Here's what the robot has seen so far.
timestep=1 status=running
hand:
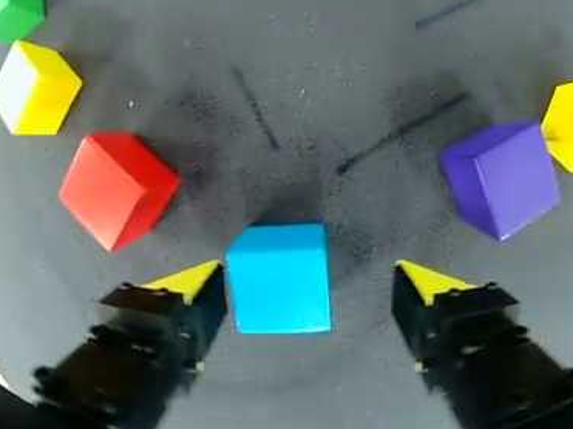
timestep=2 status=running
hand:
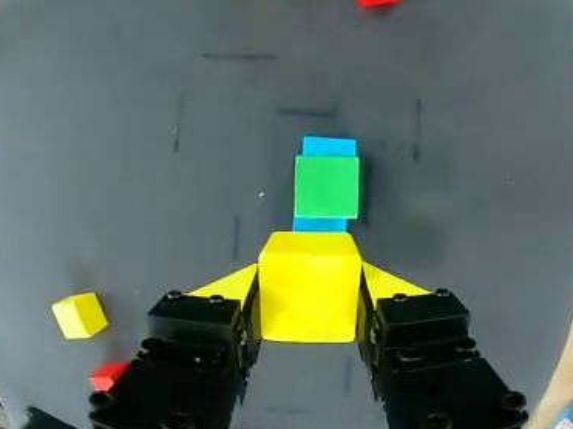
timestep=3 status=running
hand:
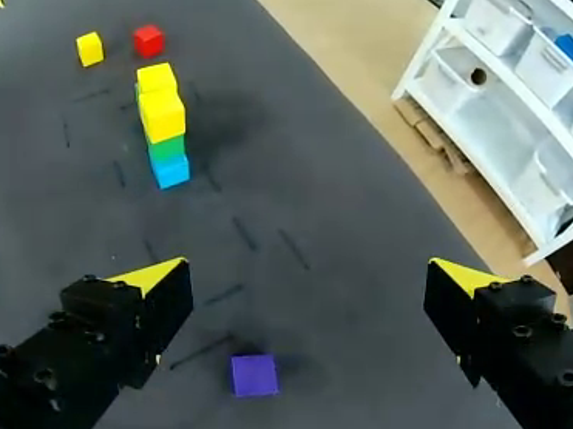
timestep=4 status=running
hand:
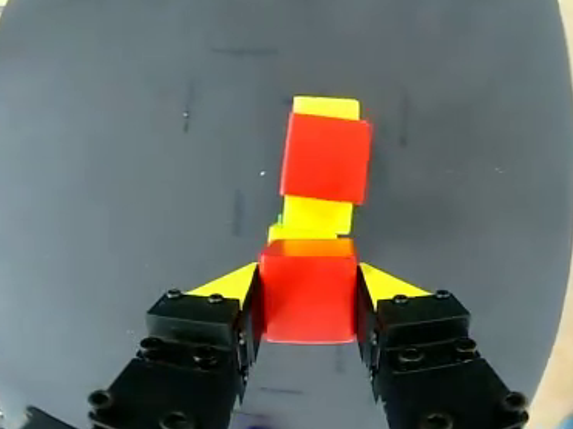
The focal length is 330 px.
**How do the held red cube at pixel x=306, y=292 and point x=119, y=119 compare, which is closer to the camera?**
the held red cube at pixel x=306, y=292

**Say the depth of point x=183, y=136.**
around 0.236 m

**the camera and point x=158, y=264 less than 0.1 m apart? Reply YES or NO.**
NO

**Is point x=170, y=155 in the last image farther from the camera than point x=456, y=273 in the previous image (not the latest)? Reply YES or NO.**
YES

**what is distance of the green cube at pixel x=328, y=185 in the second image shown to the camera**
around 0.151 m

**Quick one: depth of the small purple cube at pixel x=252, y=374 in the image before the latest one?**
around 0.212 m

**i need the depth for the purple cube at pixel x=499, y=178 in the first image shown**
around 0.084 m

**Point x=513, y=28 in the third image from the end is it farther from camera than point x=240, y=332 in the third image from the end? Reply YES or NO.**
YES

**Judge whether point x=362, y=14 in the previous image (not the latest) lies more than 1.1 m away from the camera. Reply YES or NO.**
YES

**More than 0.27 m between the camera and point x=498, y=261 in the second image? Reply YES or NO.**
NO

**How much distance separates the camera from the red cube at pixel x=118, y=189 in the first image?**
around 0.096 m

